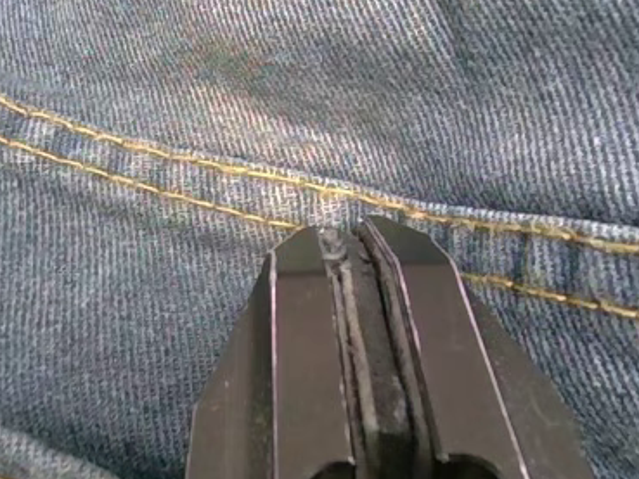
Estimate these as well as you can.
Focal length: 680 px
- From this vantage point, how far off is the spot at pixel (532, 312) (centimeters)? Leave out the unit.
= 8.9
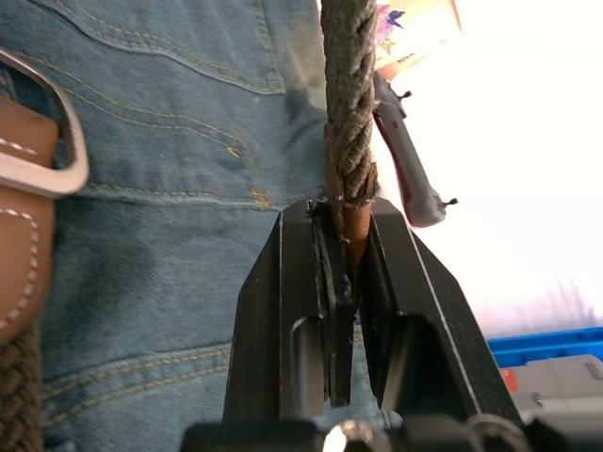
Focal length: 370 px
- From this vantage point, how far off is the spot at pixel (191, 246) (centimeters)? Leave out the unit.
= 14.5
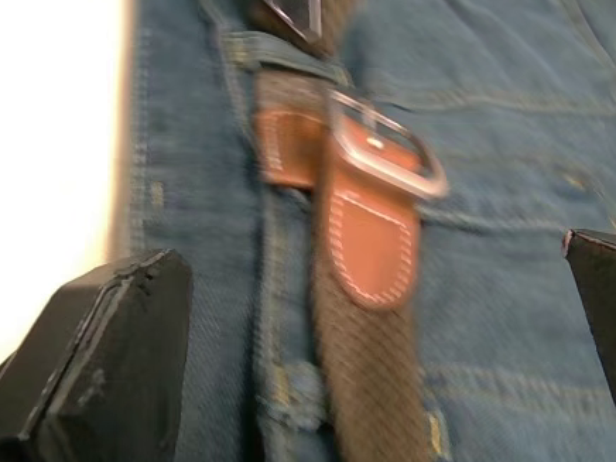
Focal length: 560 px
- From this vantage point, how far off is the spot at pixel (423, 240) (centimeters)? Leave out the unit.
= 18.1
